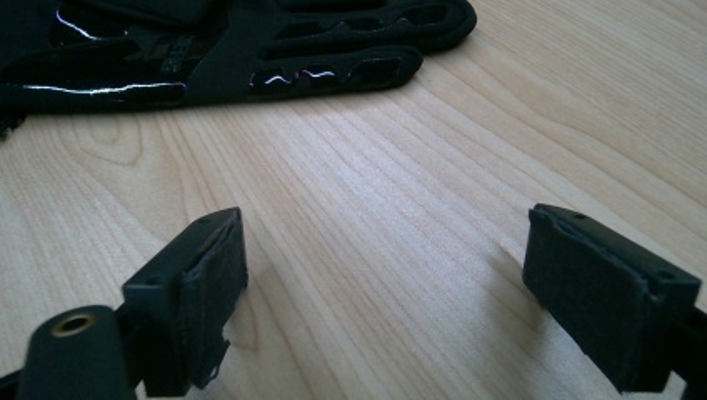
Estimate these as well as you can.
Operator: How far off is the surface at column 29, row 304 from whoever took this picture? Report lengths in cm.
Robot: Roughly 9.9 centimetres from the viewpoint.
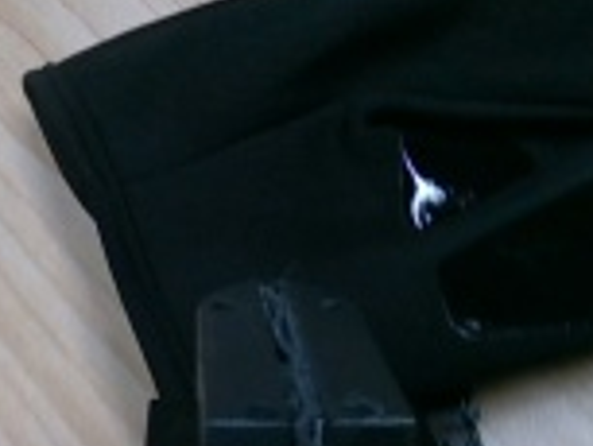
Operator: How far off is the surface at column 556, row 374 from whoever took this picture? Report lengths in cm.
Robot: Roughly 14.0 centimetres from the viewpoint.
